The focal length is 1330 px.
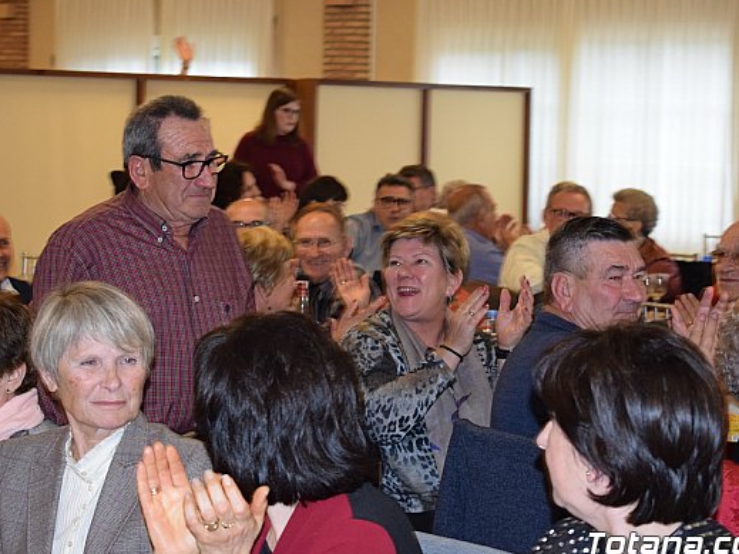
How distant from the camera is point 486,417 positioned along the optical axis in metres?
3.93

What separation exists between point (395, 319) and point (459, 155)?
24.2 feet

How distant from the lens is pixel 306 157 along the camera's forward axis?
899cm

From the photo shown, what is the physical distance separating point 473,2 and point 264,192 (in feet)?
15.7

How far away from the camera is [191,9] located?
1498 centimetres

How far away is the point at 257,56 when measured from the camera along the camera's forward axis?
14.4 metres

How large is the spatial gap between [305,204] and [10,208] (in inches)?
108

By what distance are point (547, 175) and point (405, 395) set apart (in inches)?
358

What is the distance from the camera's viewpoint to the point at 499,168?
11.6 metres

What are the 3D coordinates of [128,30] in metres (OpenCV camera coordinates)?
(-2.83, -2.89, 15.57)

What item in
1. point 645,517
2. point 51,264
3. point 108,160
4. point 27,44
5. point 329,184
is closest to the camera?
point 645,517

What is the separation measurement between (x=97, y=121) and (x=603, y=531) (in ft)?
27.0

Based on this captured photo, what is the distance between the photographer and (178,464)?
2.23 m

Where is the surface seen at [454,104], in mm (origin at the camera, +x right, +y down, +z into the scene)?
(711, -1434, 11085)

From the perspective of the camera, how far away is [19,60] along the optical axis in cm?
1629

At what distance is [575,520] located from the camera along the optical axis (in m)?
2.18

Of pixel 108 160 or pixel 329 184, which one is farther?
pixel 108 160

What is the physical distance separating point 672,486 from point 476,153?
374 inches

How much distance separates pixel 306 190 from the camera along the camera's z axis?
788cm

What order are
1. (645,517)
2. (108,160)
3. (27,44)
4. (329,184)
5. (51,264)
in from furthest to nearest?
(27,44) → (108,160) → (329,184) → (51,264) → (645,517)

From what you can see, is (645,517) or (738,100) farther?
(738,100)

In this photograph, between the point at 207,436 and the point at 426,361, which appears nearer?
the point at 207,436

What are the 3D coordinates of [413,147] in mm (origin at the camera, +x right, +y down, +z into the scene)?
(362, -1064, 10932)
